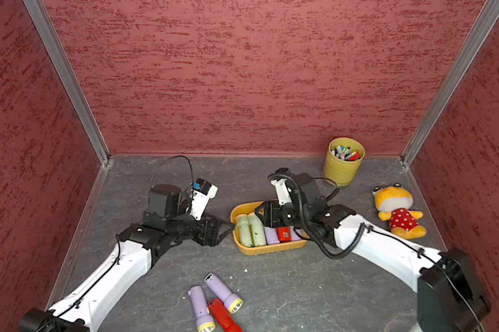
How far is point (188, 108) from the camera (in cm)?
108.8
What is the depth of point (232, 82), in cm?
100.8
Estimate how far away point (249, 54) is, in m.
0.94
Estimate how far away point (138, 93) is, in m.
1.05
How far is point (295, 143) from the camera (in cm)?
122.2
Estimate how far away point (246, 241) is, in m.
0.96
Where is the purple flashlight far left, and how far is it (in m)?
(205, 323), 0.807 m
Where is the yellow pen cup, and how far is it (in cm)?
(343, 162), 103.6 cm
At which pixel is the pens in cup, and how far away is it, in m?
(345, 154), 1.102 m
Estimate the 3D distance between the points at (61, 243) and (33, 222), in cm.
15.5
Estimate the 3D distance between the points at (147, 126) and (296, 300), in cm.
78.2
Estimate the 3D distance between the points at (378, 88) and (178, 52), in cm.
64.3
